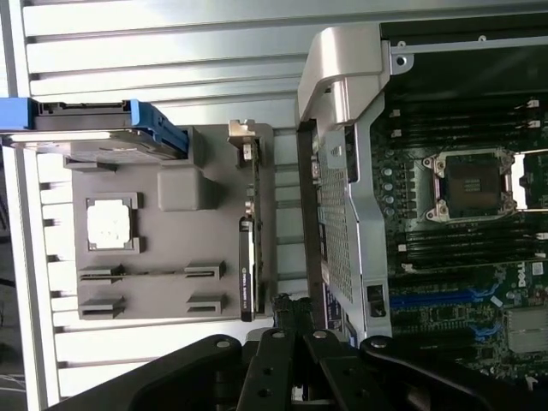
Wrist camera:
### how far away is pixel 87,193 from the motherboard at 454,283
(in inches) Round it.
Roughly 16 inches in a straight line.

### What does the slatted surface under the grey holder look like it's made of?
It looks like it's made of metal.

### How distant is pixel 333,78 from pixel 212,248? (in inches) Round it.
About 9 inches, straight-line.

### what's the real distance pixel 293,111 to pixel 442,388
(in inches) Round it.
Approximately 13 inches.

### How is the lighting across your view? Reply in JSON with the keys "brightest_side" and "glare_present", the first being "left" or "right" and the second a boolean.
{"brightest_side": "left", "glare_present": true}

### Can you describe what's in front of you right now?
I'm looking down at a ridged, silvery surface with an open computer on the right, its circuit board exposed. To the left is a grey holder carrying several parts, including a blue-and-black one at the top, a small square one and an upright card. My dark gripper is visible at the bottom of the view.

### Quick check: how far is pixel 282,54 from pixel 268,272? (in inches) Round it.
Around 9 inches.

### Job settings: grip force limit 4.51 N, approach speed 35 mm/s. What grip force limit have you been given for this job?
My grip force limit for this job is 4.51 N.

